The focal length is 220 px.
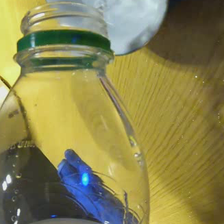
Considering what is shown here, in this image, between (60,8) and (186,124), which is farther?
(186,124)

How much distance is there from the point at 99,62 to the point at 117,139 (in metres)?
0.035

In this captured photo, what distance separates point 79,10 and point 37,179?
7.7cm

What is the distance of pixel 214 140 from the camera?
0.485 feet

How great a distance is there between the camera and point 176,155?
18.9 cm

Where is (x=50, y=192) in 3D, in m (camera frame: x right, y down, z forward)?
(-0.019, 0.029, 0.062)

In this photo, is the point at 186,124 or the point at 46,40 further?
the point at 186,124

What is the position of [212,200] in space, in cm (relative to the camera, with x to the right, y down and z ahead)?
(10.0, 8.6, 17.5)

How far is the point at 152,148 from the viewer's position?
8.38 inches

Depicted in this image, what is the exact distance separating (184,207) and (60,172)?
207mm

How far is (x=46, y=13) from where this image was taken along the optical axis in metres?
0.081

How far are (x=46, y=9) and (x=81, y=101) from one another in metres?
0.050

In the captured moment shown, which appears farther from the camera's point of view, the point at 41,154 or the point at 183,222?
the point at 183,222

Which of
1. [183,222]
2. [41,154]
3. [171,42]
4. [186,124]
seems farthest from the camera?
[183,222]

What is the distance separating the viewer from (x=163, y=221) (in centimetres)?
27.2

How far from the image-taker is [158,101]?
17.3cm

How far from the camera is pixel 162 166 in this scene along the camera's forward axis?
0.214m

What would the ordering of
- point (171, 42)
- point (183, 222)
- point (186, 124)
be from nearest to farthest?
point (171, 42) < point (186, 124) < point (183, 222)

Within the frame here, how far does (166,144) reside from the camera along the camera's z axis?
19.3 cm

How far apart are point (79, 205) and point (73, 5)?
8.8cm

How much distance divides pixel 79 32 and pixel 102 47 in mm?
11

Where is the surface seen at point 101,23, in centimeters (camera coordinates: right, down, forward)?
(-0.3, -4.4, 8.9)

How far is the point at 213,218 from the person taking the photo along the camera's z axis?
183 mm
